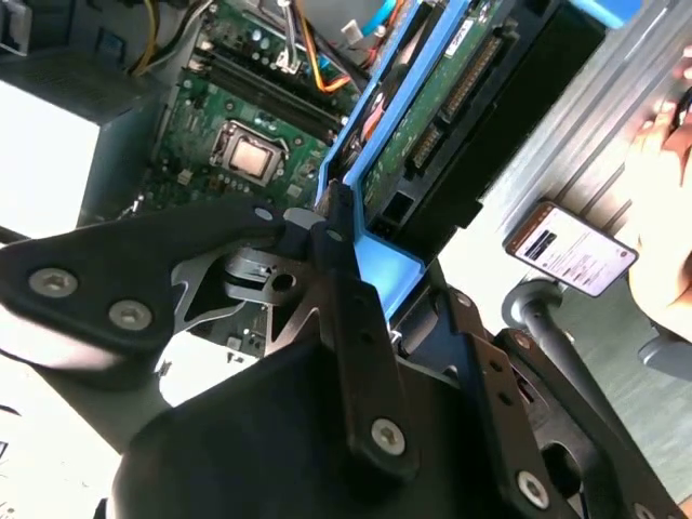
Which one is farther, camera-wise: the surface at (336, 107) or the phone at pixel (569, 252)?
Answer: The phone at pixel (569, 252)
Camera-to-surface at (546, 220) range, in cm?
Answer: 49.2 centimeters
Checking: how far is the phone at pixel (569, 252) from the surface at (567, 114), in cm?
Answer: 16.7 centimeters
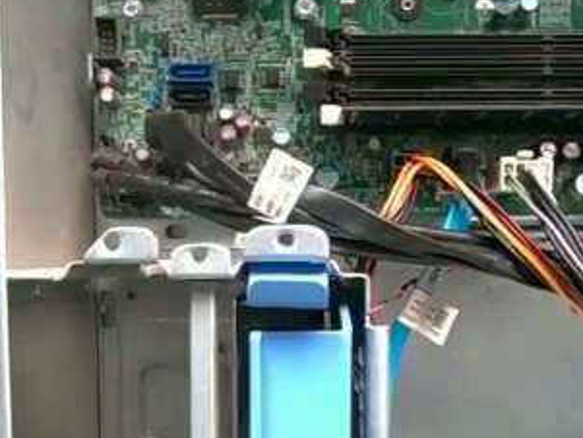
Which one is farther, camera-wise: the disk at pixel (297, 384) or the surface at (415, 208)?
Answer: The surface at (415, 208)
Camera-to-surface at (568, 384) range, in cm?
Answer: 31.3 centimeters
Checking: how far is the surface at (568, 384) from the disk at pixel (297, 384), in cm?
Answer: 19.7 centimeters
